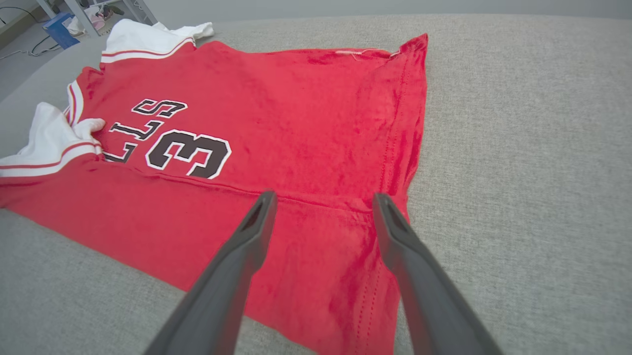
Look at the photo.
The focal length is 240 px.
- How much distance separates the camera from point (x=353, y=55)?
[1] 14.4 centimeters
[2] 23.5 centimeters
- [2] 23.5 centimeters
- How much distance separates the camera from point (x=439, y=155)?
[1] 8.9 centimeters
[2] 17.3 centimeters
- [2] 17.3 centimeters
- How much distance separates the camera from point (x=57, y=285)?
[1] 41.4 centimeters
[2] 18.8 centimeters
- [2] 18.8 centimeters
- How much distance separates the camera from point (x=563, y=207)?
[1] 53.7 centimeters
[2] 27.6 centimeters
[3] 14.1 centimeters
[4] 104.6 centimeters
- [3] 14.1 centimeters
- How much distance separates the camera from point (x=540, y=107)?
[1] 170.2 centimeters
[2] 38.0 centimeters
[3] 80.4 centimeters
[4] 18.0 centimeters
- [4] 18.0 centimeters
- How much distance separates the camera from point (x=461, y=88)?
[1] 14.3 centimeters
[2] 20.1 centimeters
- [2] 20.1 centimeters
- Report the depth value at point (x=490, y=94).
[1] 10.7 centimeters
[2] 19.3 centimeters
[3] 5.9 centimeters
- [2] 19.3 centimeters
